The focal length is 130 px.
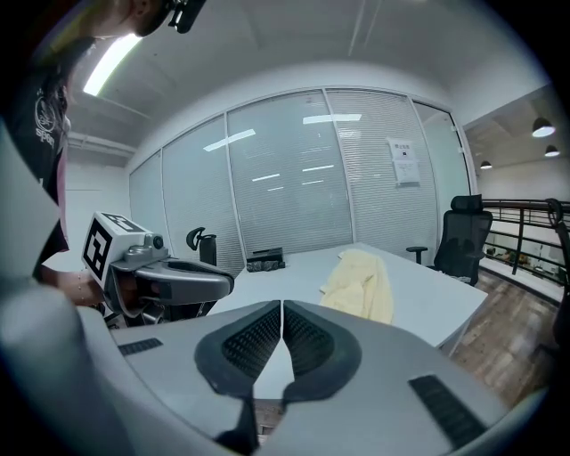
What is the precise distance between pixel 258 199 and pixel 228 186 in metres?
0.35

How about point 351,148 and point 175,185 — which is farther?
point 175,185

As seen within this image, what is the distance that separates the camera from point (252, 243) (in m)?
1.29

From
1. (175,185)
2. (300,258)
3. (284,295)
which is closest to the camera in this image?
(284,295)

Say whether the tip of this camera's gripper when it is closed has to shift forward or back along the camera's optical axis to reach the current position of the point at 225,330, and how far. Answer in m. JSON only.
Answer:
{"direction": "back", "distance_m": 0.049}

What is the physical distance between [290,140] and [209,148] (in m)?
0.88

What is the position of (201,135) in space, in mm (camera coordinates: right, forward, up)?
(-960, 1200, 1099)

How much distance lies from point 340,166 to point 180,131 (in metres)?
1.96

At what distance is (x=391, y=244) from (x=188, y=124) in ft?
8.81

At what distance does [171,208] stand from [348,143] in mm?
2091

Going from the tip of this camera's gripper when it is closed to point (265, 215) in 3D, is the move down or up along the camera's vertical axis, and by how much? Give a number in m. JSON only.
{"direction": "up", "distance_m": 0.207}

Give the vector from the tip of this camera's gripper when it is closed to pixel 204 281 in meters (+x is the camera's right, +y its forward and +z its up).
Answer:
(-0.074, 0.011, 0.003)

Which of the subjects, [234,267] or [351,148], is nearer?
[351,148]

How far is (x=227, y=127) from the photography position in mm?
1158

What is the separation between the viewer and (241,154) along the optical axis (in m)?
1.18

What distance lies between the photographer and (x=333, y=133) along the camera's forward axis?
1.06m

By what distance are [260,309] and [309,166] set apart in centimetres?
124.7

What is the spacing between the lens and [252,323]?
72 mm

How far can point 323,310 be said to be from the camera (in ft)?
0.28

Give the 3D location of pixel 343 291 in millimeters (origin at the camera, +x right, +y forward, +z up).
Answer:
(209, 443, -217)

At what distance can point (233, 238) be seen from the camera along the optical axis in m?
1.30

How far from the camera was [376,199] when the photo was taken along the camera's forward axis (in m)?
1.09

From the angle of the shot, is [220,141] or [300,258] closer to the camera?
[300,258]

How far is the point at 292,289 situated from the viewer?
57.0 cm

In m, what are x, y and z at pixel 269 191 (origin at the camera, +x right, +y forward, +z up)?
(-0.149, 1.202, 0.366)

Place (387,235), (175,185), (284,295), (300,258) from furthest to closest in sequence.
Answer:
(175,185), (387,235), (300,258), (284,295)

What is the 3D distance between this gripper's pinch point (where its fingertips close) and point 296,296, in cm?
46.2
